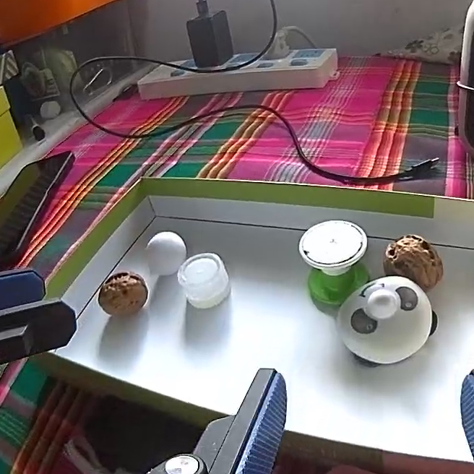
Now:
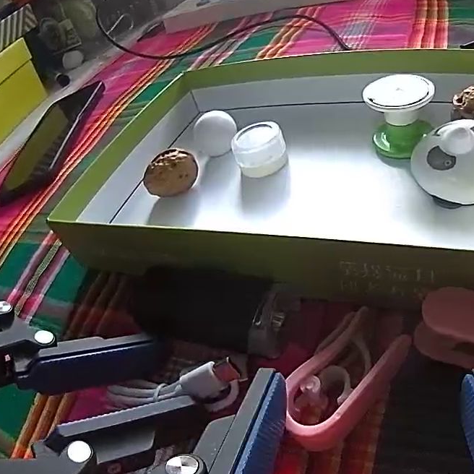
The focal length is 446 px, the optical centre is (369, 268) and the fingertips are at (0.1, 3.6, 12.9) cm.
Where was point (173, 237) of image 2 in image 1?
[118, 383]
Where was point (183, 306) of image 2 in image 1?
[125, 443]
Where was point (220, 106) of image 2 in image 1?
[175, 214]
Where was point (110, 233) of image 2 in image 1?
[63, 361]
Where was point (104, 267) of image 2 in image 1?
[61, 378]
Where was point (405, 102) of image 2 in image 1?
[337, 260]
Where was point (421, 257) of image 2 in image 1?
[322, 443]
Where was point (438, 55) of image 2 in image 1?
[382, 192]
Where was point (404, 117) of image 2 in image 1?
[337, 271]
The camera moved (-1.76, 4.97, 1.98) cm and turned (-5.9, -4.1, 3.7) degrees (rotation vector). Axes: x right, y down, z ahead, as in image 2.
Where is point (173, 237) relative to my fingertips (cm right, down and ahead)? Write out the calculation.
Match in image 1: (118, 383)
Lens distortion: too large to triangulate
Estimated depth: about 15.6 cm
Right of the camera: about -7.4 cm
Down from the camera: about -1.2 cm
From the fingertips = (right, down, depth) - fingertips = (-7.4, -1.2, 15.6) - (0.1, 3.6, 12.9) = (-7.5, -4.8, 2.7) cm
If I closed now, would that point be between the fingertips? no
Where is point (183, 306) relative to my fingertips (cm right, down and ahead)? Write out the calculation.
Match in image 1: (125, 443)
Lens distortion: too large to triangulate
Estimated depth: about 15.2 cm
Right of the camera: about -6.8 cm
Down from the camera: about 1.4 cm
From the fingertips = (right, down, depth) - fingertips = (-6.8, 1.4, 15.2) - (0.1, 3.6, 12.9) = (-6.9, -2.2, 2.3) cm
If I closed now, would that point be between the fingertips? no
